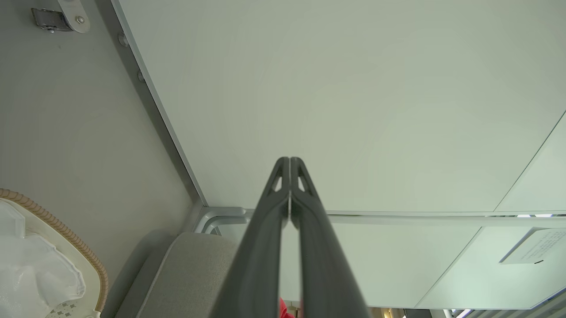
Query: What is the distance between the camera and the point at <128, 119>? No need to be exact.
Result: ~0.60 metres.
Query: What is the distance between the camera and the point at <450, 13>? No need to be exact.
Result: ~0.41 metres.
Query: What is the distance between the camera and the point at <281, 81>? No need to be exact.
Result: ~0.55 metres.
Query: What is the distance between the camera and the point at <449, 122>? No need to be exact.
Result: ~0.56 metres.
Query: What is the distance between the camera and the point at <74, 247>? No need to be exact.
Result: ~0.32 metres.
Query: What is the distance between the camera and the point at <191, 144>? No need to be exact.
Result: ~0.71 metres.
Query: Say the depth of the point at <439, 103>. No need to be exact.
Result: ~0.53 metres.
